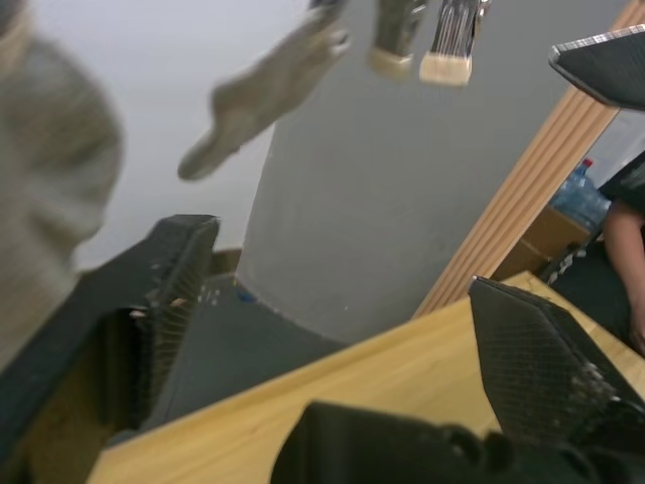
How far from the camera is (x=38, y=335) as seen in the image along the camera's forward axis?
2.41 inches

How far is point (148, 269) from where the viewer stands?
69 millimetres

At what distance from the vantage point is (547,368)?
7.5 cm

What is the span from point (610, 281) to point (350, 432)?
1.061 m

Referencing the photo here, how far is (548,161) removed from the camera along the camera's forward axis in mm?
418

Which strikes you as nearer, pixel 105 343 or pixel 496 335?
pixel 105 343

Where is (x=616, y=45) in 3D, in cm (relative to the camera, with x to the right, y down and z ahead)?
(10.5, -6.8, 13.8)

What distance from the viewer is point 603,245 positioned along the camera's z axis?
912 millimetres

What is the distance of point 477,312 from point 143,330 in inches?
3.13

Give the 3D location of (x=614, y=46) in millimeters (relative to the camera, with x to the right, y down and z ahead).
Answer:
(104, -68, 139)

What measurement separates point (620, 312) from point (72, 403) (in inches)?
41.99

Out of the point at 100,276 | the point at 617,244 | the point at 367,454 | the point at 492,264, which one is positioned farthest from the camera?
the point at 617,244

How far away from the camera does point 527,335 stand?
0.268ft

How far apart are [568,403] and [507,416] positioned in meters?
0.019

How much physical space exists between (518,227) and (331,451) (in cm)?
47.0

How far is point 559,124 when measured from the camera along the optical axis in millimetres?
406

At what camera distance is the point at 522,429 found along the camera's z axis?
80 mm

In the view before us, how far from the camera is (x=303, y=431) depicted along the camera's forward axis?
0.050 metres

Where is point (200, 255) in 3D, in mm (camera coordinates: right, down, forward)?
(-25, 3, 85)

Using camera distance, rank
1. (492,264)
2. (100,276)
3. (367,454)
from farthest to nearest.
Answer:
(492,264), (100,276), (367,454)

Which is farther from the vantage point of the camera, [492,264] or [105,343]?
[492,264]

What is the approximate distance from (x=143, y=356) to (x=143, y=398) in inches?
0.39

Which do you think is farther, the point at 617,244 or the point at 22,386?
the point at 617,244
